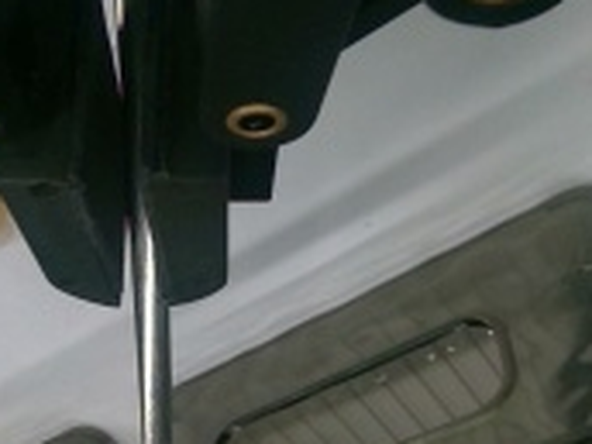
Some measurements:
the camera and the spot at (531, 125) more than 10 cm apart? yes
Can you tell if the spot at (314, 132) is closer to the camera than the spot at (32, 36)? no
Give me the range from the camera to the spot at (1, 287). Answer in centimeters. approximately 22.5 cm
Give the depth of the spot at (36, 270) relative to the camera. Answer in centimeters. approximately 22.0 cm
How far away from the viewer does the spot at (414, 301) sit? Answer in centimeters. approximately 20.3 cm
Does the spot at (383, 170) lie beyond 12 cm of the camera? yes
